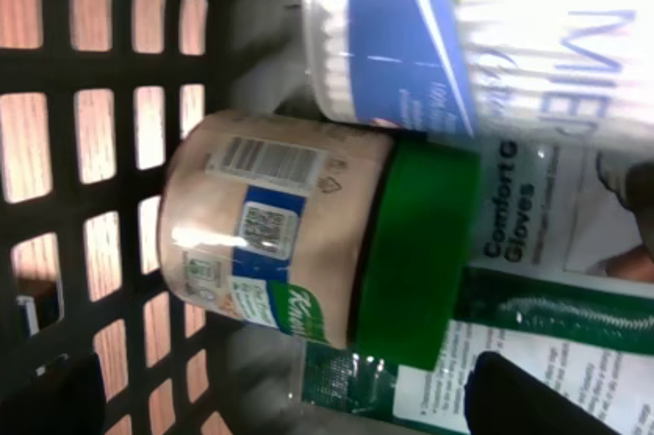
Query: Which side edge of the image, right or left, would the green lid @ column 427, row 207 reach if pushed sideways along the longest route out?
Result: Left.
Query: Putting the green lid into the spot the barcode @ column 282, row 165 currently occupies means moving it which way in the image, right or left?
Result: Left.
